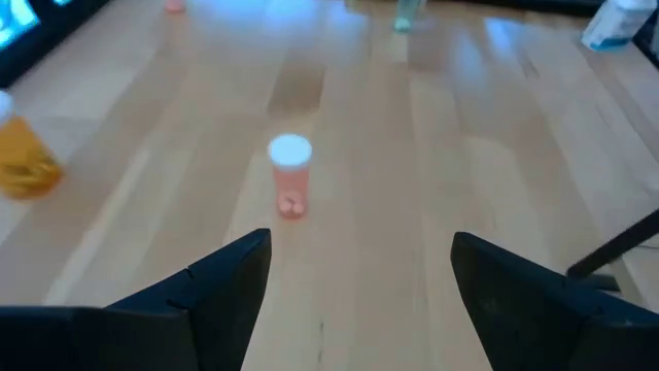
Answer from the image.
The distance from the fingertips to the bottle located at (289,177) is 11 cm.
